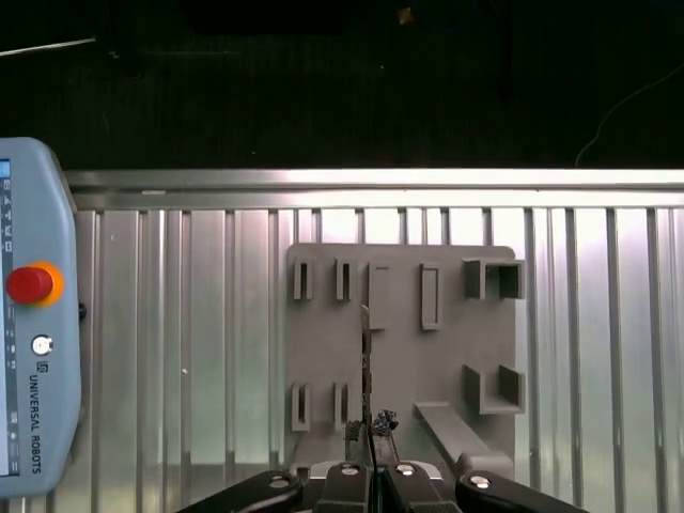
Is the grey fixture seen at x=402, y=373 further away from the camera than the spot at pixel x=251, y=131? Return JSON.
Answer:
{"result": false}
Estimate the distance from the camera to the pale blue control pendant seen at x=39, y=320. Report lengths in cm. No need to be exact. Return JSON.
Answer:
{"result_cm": 34}
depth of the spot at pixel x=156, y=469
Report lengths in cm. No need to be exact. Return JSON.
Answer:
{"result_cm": 38}
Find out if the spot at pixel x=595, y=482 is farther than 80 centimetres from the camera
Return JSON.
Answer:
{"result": false}
